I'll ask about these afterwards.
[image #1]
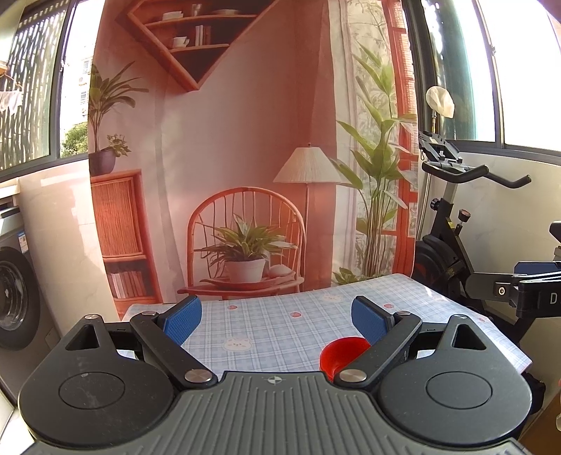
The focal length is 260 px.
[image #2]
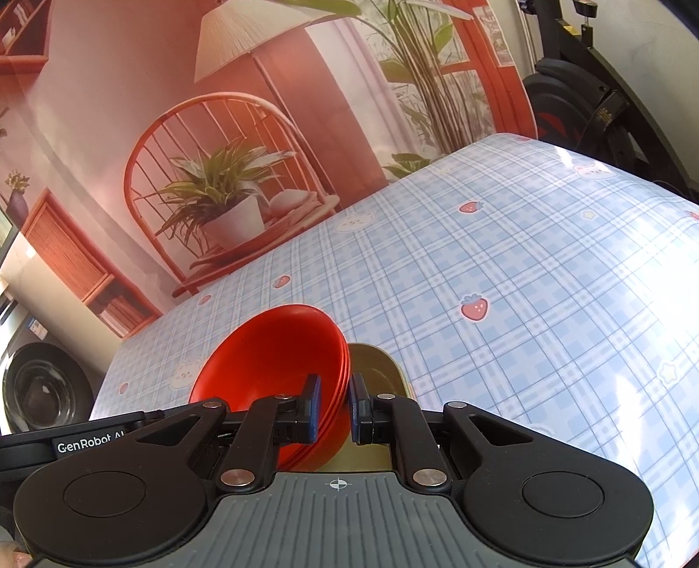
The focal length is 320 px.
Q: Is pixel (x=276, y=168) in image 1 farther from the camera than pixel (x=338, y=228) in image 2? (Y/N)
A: Y
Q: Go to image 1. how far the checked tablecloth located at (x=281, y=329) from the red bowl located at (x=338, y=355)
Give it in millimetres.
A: 201
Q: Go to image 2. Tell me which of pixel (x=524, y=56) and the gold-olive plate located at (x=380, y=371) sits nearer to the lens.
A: gold-olive plate located at (x=380, y=371)
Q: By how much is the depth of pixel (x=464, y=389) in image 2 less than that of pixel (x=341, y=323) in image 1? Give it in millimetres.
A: 407
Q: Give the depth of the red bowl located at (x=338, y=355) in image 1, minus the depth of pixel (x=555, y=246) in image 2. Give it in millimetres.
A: 188
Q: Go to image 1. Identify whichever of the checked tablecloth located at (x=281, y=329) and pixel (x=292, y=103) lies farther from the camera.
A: pixel (x=292, y=103)
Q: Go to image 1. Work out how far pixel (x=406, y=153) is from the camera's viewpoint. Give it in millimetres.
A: 901
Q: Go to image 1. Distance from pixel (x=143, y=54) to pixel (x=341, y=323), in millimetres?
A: 1016
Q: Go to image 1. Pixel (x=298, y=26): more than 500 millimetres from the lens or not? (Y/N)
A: Y
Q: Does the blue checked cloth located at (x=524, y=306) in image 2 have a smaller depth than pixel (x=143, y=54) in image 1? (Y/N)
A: Y
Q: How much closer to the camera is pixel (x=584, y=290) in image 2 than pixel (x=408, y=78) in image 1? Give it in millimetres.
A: 607
